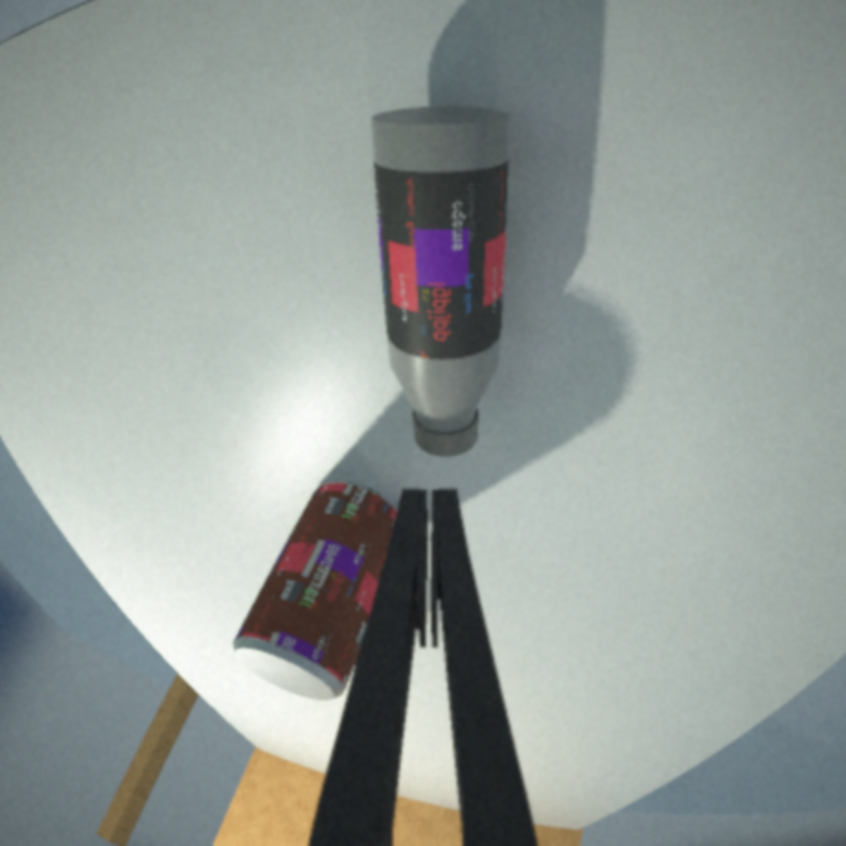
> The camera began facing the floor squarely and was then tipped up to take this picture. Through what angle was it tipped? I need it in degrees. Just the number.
44
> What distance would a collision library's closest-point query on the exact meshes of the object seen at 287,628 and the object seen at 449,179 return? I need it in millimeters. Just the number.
82
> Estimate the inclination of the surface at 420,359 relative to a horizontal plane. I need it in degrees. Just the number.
9
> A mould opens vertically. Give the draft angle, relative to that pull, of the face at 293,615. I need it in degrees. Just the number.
0
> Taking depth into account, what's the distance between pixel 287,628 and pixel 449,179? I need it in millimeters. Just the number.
216
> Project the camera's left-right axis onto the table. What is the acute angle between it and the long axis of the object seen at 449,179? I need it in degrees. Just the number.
87
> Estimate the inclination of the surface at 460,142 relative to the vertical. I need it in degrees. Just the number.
60
